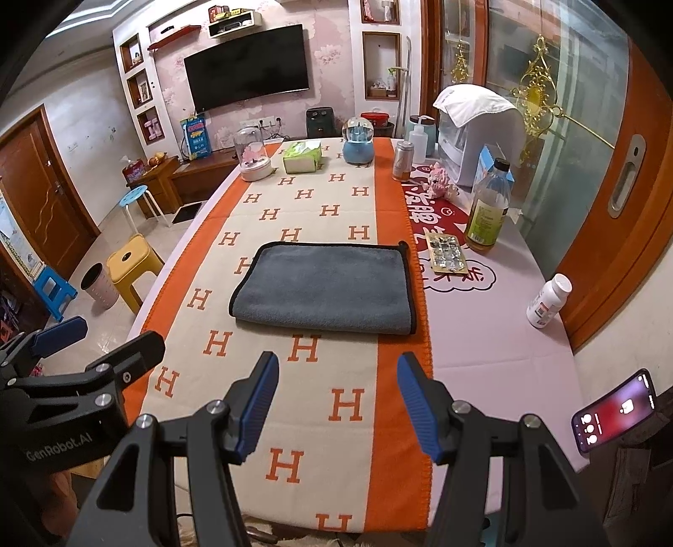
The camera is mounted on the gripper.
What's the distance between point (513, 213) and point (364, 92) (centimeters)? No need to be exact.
~163 cm
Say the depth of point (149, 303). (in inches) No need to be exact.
~18 in
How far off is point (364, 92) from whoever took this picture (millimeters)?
~1611 mm
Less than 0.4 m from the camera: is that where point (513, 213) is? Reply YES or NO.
NO
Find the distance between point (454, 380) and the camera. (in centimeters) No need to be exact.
~33 cm
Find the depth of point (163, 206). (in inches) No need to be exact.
~80 in
